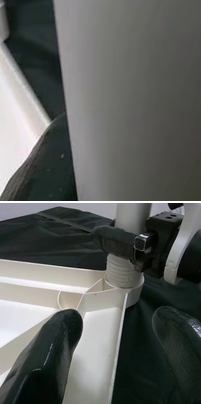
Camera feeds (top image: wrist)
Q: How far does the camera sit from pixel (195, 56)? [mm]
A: 45 millimetres
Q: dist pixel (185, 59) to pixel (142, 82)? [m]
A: 0.007 metres
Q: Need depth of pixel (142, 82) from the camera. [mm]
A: 49 millimetres
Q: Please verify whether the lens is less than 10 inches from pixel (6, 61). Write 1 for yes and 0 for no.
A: 0
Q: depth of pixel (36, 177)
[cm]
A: 6.4 centimetres
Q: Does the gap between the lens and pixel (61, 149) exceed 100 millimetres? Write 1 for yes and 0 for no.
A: 0
